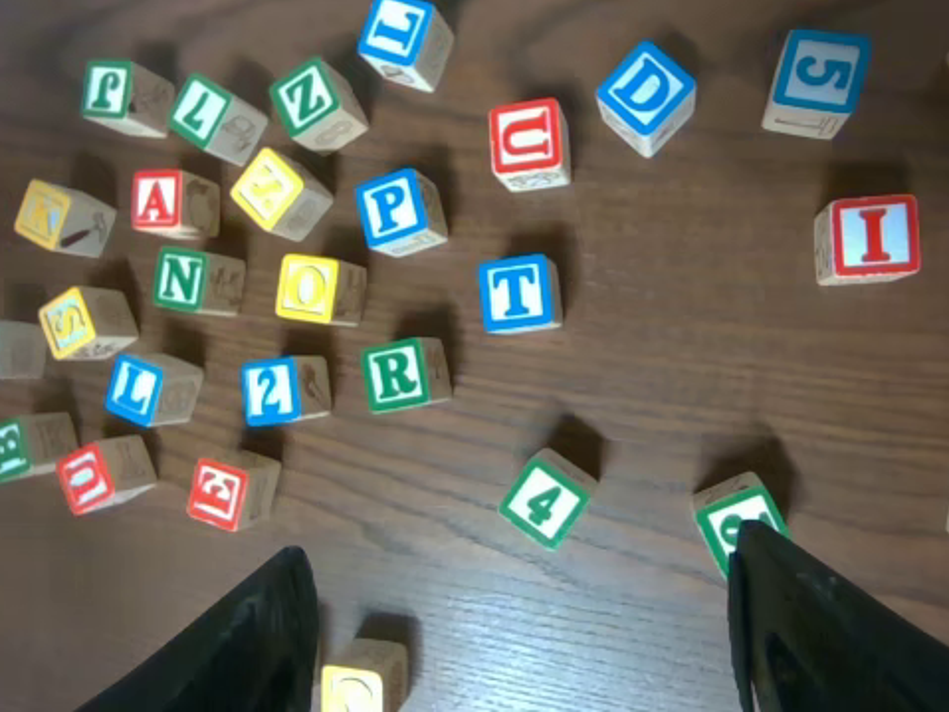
- Measure the sideways offset of the red-lettered cube at [864, 227] from the jaws. No need to be exact. Tell me briefly.
- About 135 mm right, I think.
- Does the TCP fall short of the red-lettered cube at [864, 227] after 90 mm along its heading?
- yes
- Based on the wrist camera, what up or down move of the end effector aligns it with the yellow cube at [280, 195]? No need to be exact. Answer in a sentence.
- Shift 13 mm up to line up.
- Does the yellow cube at [280, 195] lie on the left-hand or right-hand side of the gripper? Tell me briefly.
- Left, that's it.
- Looking down the gripper's axis, how far ahead of the tips is the yellow cube at [280, 195]? No need to be exact. Tell me briefly.
- 235 mm along the approach axis.
- Based on the wrist camera, what up or down move of the end effector aligns it with the red-lettered cube at [864, 227]? No need to be exact. Tell me briefly.
- Approximately 14 mm up.
